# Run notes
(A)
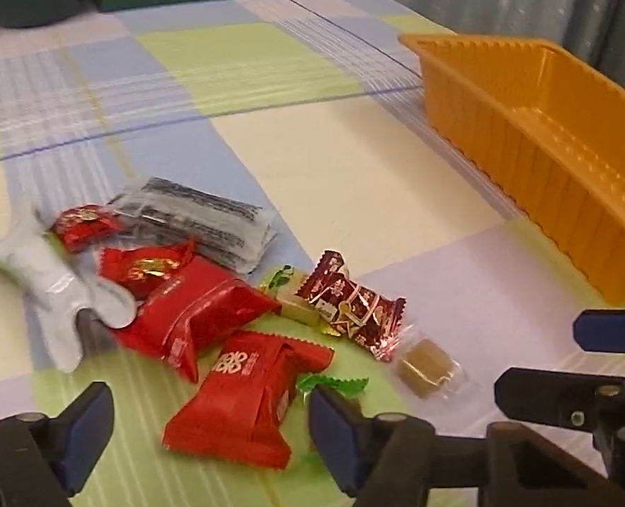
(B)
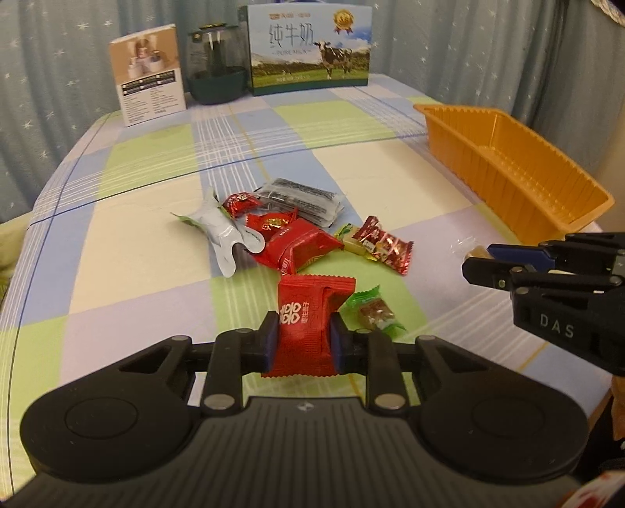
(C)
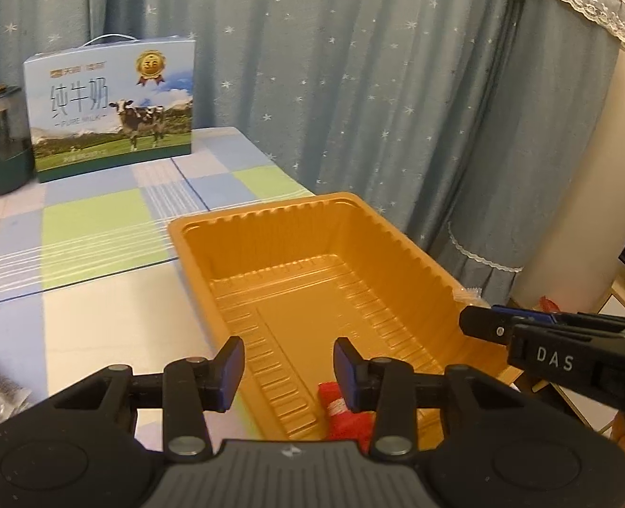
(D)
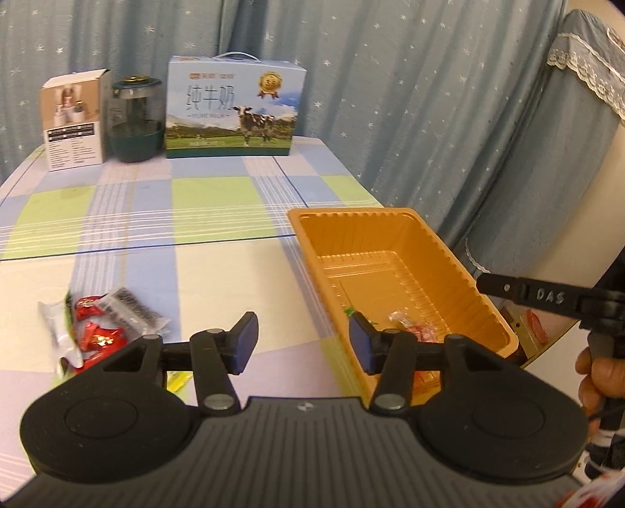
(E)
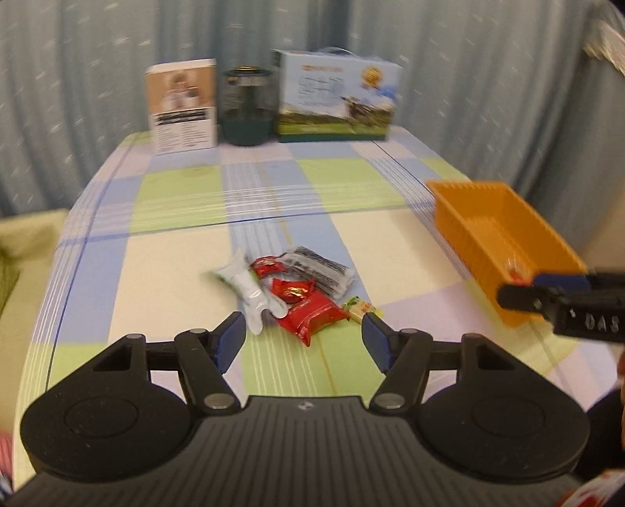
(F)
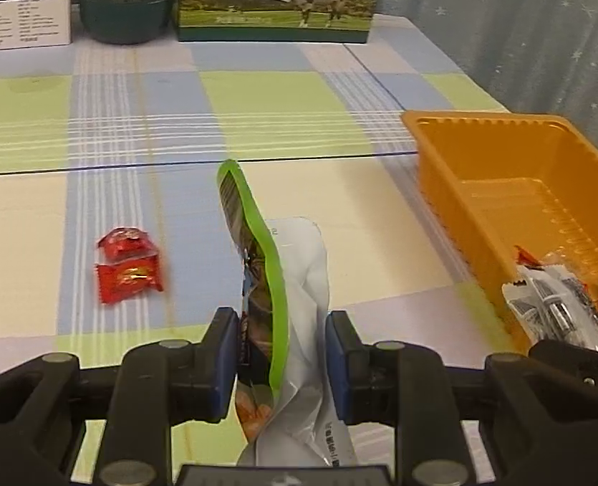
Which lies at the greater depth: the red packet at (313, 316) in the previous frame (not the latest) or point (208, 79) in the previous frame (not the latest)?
point (208, 79) in the previous frame (not the latest)
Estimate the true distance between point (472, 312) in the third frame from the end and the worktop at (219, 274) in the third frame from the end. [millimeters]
330
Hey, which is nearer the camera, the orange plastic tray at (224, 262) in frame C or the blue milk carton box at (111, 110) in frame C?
orange plastic tray
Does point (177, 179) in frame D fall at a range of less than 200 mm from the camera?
no
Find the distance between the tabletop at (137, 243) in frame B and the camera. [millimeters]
261
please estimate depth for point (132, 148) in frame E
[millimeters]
577
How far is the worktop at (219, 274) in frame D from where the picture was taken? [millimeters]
353
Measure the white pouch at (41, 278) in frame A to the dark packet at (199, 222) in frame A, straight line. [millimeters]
83
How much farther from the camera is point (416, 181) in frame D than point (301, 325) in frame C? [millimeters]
832
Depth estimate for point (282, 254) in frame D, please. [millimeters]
406
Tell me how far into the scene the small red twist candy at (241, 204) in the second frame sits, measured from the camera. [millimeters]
277
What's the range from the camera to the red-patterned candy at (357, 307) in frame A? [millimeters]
243
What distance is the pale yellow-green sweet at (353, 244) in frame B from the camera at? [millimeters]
245
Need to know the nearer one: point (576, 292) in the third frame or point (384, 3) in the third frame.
point (384, 3) in the third frame
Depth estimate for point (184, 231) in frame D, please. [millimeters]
394
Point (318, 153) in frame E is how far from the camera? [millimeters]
593
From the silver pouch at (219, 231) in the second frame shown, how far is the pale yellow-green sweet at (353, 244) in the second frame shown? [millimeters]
114
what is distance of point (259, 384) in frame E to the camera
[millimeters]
244
